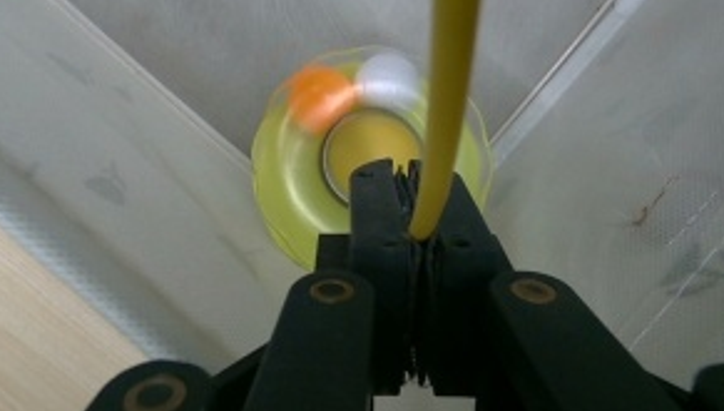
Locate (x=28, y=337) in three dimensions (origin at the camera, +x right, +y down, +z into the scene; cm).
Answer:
(-18.1, 7.2, 29.4)

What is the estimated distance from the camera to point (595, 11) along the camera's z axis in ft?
0.864

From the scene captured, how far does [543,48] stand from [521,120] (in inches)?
1.47

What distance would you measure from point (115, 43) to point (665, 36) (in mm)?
250

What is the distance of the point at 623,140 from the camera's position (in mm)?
182

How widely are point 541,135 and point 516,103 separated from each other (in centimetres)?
2.2

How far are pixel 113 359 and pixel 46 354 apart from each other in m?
0.037

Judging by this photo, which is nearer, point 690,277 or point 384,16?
point 690,277

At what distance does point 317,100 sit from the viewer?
173 millimetres

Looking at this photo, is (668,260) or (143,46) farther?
(143,46)

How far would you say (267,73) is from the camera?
10.58 inches

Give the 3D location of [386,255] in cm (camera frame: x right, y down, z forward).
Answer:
(0.4, 0.8, 8.4)

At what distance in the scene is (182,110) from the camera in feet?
0.886

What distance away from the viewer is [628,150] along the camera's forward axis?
17.4 cm

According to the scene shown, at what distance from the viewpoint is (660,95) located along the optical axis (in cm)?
17.8

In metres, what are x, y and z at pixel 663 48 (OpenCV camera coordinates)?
(0.114, -0.059, 0.202)

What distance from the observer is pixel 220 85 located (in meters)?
0.270

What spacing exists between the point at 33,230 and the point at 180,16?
0.209 metres

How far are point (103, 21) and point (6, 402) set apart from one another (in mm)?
215

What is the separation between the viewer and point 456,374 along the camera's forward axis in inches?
3.34

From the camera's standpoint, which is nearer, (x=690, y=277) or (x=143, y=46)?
(x=690, y=277)
